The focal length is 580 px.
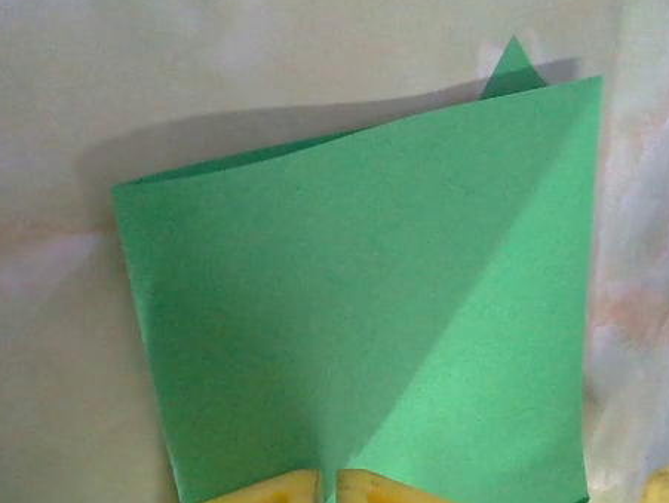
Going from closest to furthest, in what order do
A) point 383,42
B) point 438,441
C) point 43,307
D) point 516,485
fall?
1. point 43,307
2. point 383,42
3. point 438,441
4. point 516,485

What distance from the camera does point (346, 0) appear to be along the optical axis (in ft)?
0.265

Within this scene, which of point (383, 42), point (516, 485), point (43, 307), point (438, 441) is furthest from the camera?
point (516, 485)

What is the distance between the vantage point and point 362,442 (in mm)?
96

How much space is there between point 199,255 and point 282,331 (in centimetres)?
1.7

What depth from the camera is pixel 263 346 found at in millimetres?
80

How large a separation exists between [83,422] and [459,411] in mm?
70

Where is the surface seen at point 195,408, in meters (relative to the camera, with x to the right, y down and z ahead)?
(-0.018, 0.021, 0.075)

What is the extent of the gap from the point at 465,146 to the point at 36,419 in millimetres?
75

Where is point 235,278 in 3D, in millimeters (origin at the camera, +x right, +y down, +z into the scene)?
(-13, 4, 76)

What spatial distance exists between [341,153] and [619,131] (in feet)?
0.267

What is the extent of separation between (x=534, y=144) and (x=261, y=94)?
0.192 feet

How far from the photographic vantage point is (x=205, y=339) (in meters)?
0.074

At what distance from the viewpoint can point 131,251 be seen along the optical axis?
6.7cm

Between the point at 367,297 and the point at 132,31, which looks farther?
the point at 367,297

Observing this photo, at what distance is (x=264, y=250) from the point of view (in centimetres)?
7.8

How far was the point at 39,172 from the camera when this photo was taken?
0.197 feet

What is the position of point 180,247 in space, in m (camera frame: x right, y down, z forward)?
(-0.019, 0.000, 0.070)

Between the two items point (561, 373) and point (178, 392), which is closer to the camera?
point (178, 392)

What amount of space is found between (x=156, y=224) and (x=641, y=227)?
12.7cm

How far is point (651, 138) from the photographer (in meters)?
0.143

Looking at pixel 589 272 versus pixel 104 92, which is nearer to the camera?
pixel 104 92

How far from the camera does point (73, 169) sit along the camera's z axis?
2.45 inches
